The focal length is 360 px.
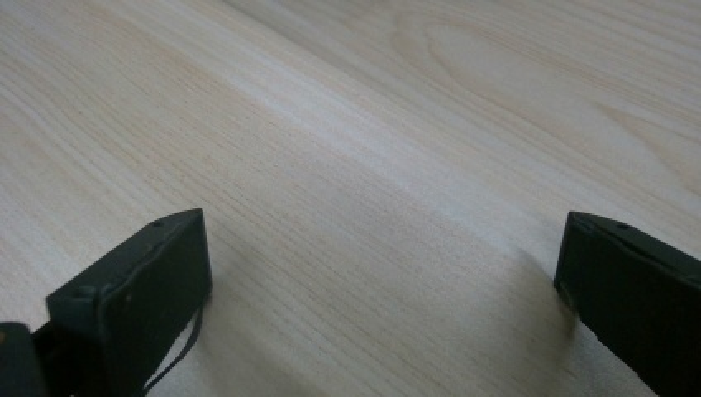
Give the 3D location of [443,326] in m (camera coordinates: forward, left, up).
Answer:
(0.094, -0.025, -0.033)

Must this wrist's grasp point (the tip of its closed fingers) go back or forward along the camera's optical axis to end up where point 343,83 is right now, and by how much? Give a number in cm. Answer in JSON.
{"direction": "forward", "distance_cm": 1.9}

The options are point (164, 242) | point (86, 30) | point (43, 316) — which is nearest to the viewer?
point (164, 242)

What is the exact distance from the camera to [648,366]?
0.066m

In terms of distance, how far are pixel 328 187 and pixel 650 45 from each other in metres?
0.141

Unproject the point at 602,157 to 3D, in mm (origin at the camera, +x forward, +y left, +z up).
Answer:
(117, -83, 14)

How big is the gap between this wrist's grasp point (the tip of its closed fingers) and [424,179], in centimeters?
2.1

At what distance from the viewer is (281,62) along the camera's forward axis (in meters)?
0.136

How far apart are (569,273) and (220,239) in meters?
0.091

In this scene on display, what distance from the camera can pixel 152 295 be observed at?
6.3 centimetres

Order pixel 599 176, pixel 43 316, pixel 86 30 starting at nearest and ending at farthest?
pixel 43 316, pixel 599 176, pixel 86 30

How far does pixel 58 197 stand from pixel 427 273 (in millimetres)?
114

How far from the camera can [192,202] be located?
4.30 inches

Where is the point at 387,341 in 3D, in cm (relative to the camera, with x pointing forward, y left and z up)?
(9.2, -1.0, -3.6)

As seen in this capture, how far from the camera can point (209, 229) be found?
10.6 cm

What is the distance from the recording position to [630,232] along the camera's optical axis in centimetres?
7.3

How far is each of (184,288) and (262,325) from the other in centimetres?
2.8

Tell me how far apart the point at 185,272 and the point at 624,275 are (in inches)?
3.40

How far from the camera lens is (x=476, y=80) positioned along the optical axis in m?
0.132

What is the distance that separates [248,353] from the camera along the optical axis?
0.090 meters

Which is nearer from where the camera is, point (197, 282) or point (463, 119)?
point (197, 282)

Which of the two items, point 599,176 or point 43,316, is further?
point 599,176

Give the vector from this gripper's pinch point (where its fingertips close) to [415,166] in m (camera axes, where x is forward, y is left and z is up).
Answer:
(0.003, -0.012, 0.019)

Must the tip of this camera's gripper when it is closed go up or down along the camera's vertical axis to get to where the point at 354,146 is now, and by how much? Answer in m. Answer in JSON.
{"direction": "up", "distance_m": 0.026}

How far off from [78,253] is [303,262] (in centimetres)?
6.4

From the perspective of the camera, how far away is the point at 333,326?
9.4 centimetres

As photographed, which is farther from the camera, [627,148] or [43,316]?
[627,148]
